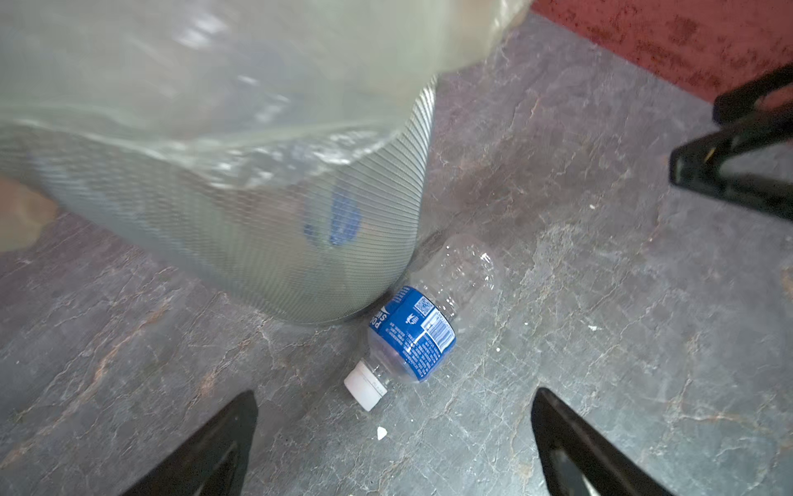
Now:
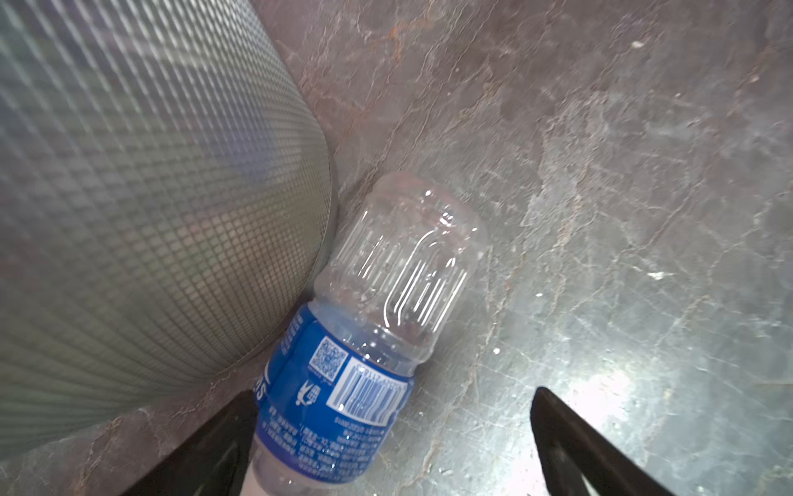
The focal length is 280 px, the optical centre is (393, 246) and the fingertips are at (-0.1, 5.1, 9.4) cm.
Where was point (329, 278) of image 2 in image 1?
[424, 273]
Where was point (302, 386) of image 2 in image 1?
[410, 315]
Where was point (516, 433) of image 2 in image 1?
[504, 399]
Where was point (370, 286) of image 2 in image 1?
[446, 280]
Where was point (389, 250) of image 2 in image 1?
[455, 268]
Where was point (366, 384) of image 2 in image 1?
[439, 323]
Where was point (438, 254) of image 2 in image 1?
[478, 278]
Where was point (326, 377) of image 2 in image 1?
[422, 313]
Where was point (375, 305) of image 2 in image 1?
[449, 288]
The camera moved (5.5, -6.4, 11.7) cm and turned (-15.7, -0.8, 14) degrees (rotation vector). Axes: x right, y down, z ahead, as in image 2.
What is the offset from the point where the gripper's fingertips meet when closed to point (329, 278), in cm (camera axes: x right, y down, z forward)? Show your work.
Same point in image 1: (424, 273)
Lens distortion: small
With the camera's turn undone = (424, 273) rotated by (15.7, 0.8, -14) degrees = (425, 187)
Disparity in x = 425 − 329 = 96 px
Pixels from centre = 425 − 393 = 32 px
Depth = (focal length × move right − pixels from centre × move ahead) / disparity = (280 × 5.5 − 32 × 11.7) / 96 = (1540 − 374.4) / 96 = 1165.6 / 96 = 12.1 cm
Right of the camera = (x − centre x) × depth / focal length = (329 − 393) × 12.1 / 280 = -2.8 cm
Down from the camera = (y − centre y) × depth / focal length = (278 − 246) × 12.1 / 280 = 1.4 cm
From the fingertips = (right, down, depth) − fingertips = (-2.8, 1.4, 12.1) − (-0.1, 5.1, 9.4) = (-2.7, -3.7, 2.7) cm
Would the fingertips close on that exact spot? no
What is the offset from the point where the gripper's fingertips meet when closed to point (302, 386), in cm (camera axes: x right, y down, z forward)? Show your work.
Same point in image 1: (410, 315)
Lens distortion: small
With the camera's turn undone = (410, 315) rotated by (15.7, 0.8, -14) degrees = (420, 231)
Disparity in y = 231 − 386 = -155 px
Pixels from centre = 231 − 246 = -15 px
Depth = (focal length × move down − pixels from centre × move ahead) / disparity = (280 × (-6.4) − (-15) × 11.7) / (-155) = (-1792 − (-175.5)) / (-155) = -1616.5 / (-155) = 10.4 cm
Right of the camera ≈ -3.4 cm
Down from the camera ≈ 4.9 cm
From the fingertips = (right, down, depth) − fingertips = (-3.4, 4.9, 10.4) − (-0.1, 5.1, 9.4) = (-3.3, -0.2, 1.0) cm
Would the fingertips close on that exact spot? maybe
